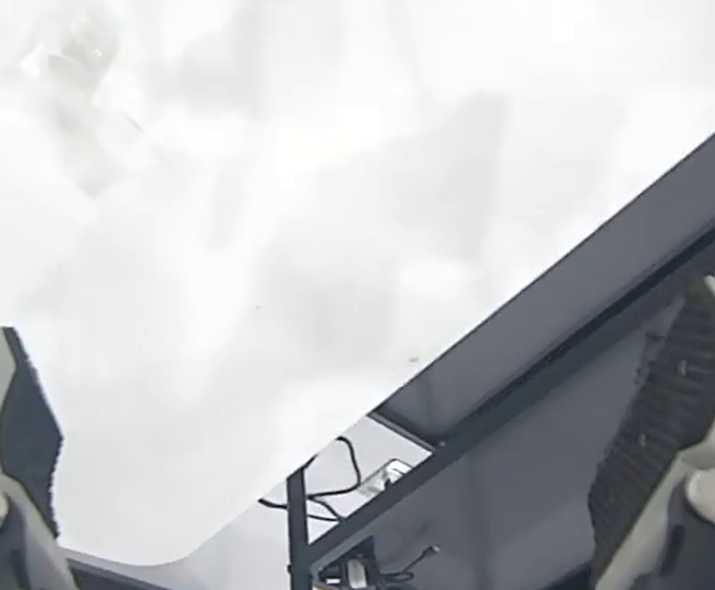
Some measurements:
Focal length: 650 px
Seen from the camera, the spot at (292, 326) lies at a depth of 24 cm.
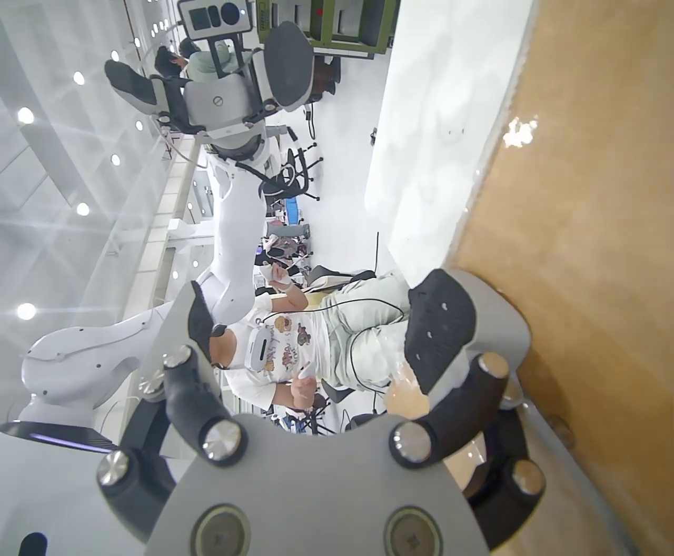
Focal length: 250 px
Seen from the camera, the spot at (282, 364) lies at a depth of 98 cm.
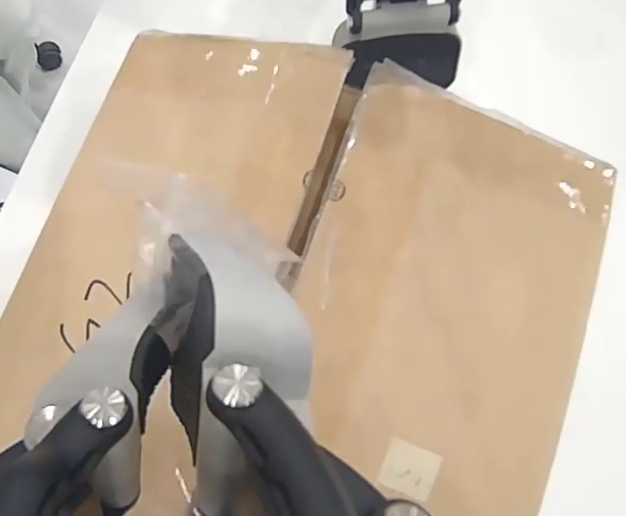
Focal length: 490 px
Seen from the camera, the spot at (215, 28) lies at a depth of 45 cm.
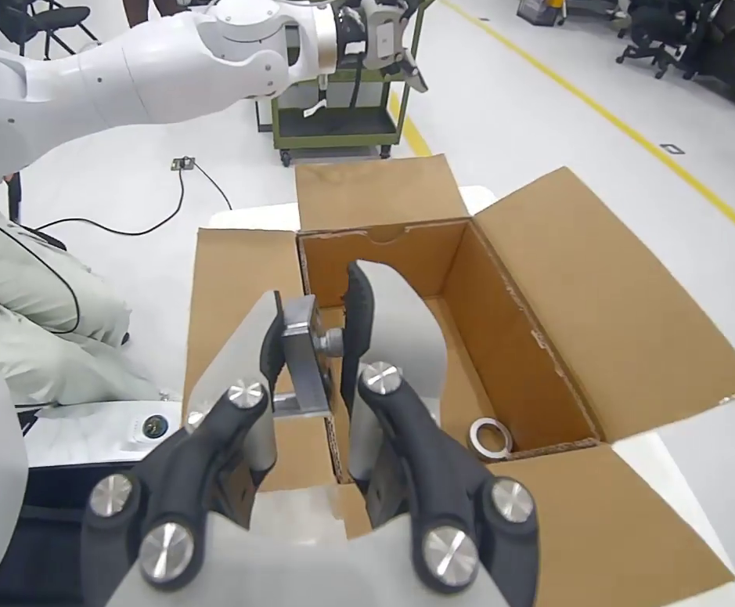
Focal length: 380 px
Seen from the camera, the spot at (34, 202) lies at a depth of 150 cm.
